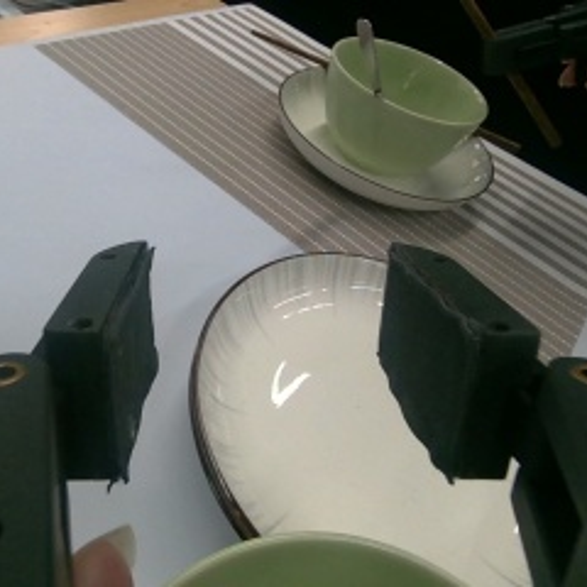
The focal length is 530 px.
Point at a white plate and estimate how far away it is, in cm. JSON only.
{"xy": [316, 458], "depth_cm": 22.9}
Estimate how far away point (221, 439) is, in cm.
21.0
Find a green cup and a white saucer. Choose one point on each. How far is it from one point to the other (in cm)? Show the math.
Green cup: pixel (397, 128), depth: about 36.0 cm
White saucer: pixel (453, 182), depth: about 41.3 cm
Offset across the image: about 6.6 cm
Depth offset = 41.3 - 36.0 = 5.3 cm
Straight-line distance = sqrt(offset across the image^2 + depth offset^2) = sqrt(6.6^2 + 5.3^2) = 8.5 cm
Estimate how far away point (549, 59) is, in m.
0.34
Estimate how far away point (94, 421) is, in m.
0.08
